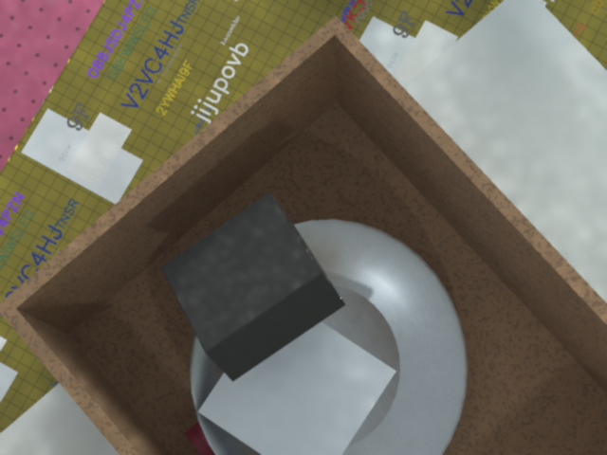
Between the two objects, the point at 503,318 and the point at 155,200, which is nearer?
the point at 155,200

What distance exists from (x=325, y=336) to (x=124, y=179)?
239mm

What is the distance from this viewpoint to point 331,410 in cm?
91.6

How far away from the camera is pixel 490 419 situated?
3.318 ft

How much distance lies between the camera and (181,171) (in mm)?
894

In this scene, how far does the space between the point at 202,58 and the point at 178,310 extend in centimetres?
20.7

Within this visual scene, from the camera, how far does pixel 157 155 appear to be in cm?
106.2

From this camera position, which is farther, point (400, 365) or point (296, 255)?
point (400, 365)

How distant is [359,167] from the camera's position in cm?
105.1

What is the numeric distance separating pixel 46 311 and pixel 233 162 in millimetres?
174

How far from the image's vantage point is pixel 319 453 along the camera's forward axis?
0.912 meters

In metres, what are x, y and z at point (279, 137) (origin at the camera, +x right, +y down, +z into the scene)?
(-0.019, -0.069, 1.017)

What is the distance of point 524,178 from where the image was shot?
1.048 m

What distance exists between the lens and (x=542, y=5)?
1.074 meters

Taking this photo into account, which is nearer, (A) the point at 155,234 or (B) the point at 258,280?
(B) the point at 258,280

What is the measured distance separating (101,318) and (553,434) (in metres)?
0.361

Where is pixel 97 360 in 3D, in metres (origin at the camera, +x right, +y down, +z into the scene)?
(-0.161, 0.104, 1.030)
